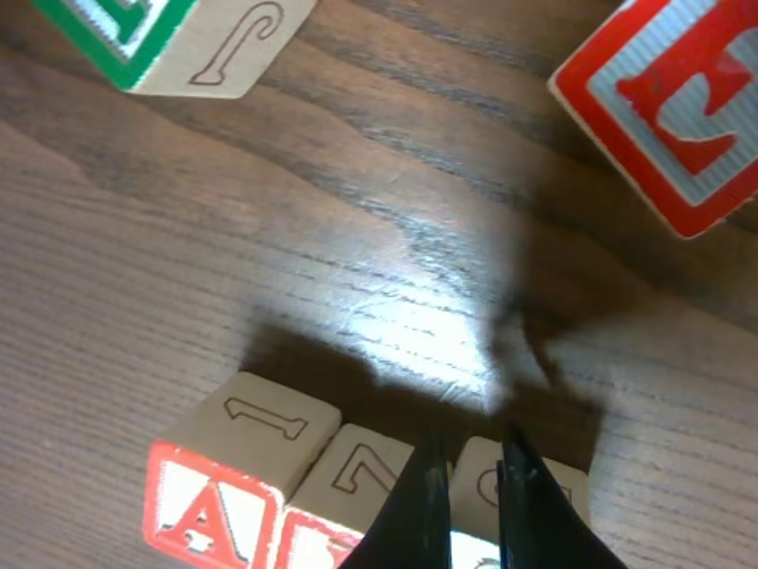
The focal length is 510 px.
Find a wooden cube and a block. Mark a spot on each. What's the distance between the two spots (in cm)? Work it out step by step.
Wooden cube: pixel (474, 481), depth ≈ 10.9 cm
Block: pixel (236, 452), depth ≈ 10.5 cm
Difference across the image ≈ 5.0 cm
Depth difference = 10.9 - 10.5 = 0.4 cm
Distance = √(difference across the image² + depth difference²) = √(5.0² + 0.4²) = 5.0 cm
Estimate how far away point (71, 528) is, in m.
0.159
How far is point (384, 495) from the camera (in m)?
0.109
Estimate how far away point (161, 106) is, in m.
0.112
